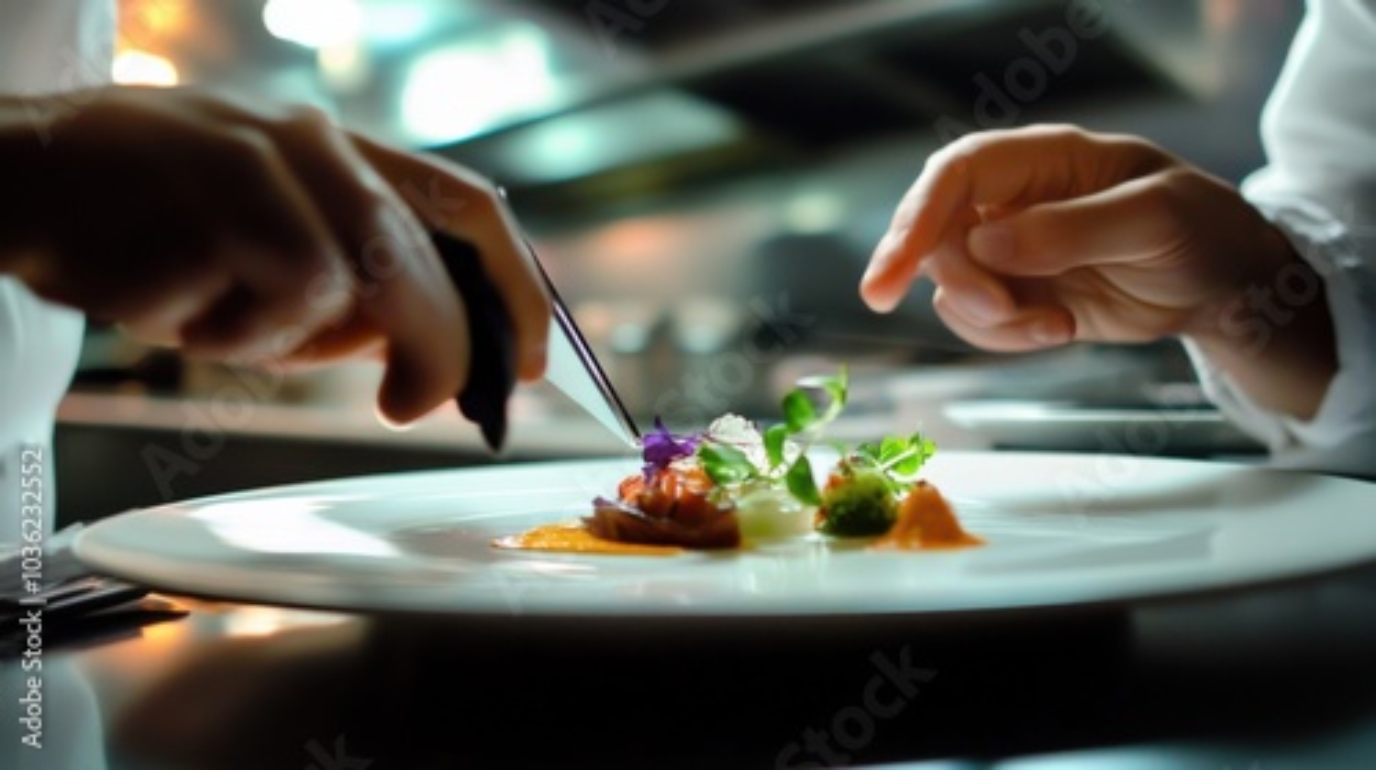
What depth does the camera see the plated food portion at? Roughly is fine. approx. 392 mm
